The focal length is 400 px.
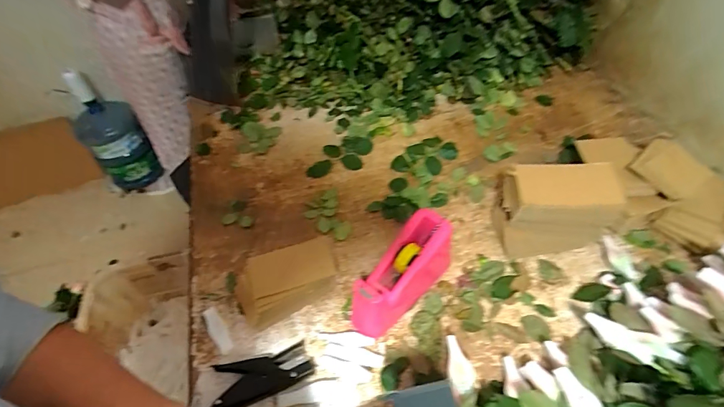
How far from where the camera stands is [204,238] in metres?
0.771

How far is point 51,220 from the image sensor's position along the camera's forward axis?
1.800m

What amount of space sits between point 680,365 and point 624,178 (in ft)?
0.992

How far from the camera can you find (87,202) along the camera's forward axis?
186.1 centimetres

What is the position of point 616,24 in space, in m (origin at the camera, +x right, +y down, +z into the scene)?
(0.581, -0.411, 0.925)

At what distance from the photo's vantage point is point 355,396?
22.67 inches

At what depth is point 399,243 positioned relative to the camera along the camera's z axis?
2.090ft

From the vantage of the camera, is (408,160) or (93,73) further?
(93,73)

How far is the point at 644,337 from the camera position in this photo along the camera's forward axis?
53.0 cm

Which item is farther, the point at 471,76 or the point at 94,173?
the point at 94,173

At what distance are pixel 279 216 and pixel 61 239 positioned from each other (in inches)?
57.79

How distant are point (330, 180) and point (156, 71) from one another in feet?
2.146

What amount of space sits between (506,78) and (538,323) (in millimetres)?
580

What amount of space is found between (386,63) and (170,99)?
64.1 centimetres

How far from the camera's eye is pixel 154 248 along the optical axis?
1688 mm

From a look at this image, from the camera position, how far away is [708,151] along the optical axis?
2.576ft

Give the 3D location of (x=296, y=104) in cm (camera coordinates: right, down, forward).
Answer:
(-15.7, -23.8, 97.1)

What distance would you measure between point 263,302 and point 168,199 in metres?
1.393

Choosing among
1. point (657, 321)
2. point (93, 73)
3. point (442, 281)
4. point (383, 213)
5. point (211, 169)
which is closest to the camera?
point (657, 321)

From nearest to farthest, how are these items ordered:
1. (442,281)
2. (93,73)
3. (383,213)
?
(442,281), (383,213), (93,73)

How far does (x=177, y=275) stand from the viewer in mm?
1385

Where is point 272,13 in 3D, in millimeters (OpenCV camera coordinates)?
(-255, -544, 1156)

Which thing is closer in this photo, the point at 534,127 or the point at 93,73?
the point at 534,127
